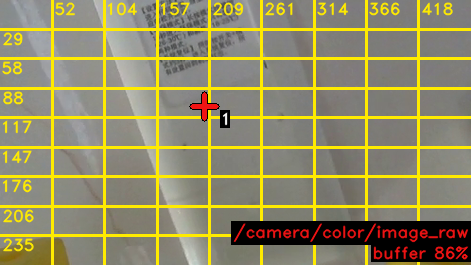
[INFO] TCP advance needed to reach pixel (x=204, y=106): 2.9 centimeters
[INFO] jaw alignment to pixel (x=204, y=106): left 0.6 centimeters, up 2.9 centimeters
